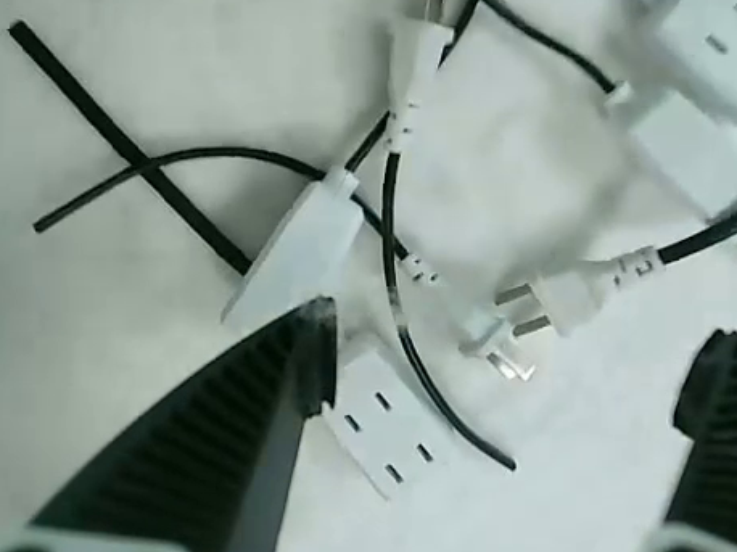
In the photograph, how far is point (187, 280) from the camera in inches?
9.16

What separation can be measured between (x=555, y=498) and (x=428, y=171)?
4.91 inches

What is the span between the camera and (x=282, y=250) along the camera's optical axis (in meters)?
0.217

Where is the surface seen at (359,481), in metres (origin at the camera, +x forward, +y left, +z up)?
(0.257, 0.003, -0.070)

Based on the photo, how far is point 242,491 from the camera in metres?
0.091

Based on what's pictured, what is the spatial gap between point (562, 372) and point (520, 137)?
3.18 inches

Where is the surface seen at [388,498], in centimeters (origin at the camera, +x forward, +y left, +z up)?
(25.9, -0.7, -7.6)

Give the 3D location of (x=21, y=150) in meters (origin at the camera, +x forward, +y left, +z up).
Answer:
(0.218, 0.105, 0.038)

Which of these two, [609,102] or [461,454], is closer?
[609,102]

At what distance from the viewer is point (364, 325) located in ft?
0.789

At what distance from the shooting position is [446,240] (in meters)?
0.234

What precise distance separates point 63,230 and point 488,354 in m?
0.141

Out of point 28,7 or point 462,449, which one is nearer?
point 28,7

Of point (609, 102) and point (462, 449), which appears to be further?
point (462, 449)

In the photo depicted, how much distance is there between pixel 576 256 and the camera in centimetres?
23.7

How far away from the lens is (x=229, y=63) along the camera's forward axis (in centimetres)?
21.4

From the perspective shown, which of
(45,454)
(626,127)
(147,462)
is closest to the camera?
(147,462)

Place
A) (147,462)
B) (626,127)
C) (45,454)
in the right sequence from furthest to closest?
(45,454)
(626,127)
(147,462)

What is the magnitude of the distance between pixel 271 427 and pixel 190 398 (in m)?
0.013

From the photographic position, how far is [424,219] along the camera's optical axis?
0.759 ft

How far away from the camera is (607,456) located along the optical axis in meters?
0.260

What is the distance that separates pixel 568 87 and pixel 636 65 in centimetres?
2.1

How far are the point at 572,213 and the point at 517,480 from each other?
0.313 feet
